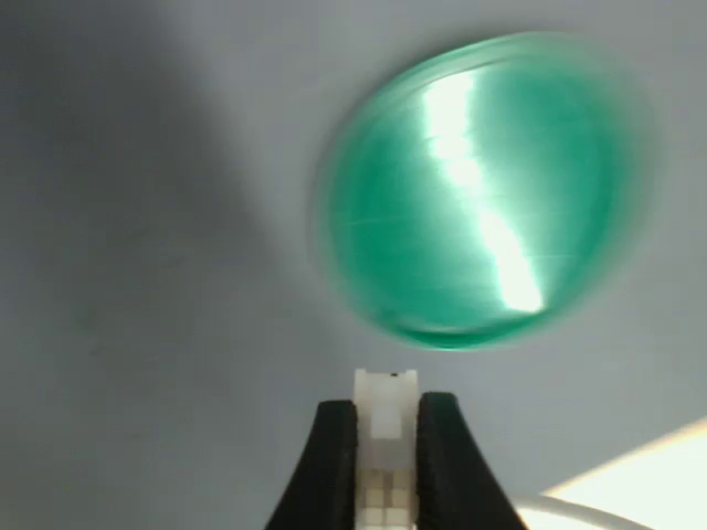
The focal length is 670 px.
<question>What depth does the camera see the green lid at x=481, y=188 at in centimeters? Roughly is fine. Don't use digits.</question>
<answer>twenty centimetres</answer>
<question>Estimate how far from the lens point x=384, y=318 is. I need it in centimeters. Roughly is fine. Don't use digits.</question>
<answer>twenty-one centimetres</answer>
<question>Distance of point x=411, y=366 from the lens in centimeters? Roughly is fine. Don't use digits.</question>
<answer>twenty-two centimetres</answer>
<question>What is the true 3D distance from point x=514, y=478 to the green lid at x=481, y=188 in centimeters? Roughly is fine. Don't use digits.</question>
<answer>eleven centimetres</answer>
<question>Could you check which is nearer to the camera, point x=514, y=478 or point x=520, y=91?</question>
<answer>point x=520, y=91</answer>
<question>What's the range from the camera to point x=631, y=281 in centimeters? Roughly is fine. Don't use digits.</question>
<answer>twenty-two centimetres</answer>
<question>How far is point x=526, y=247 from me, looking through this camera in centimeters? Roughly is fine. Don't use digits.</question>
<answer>twenty-one centimetres</answer>
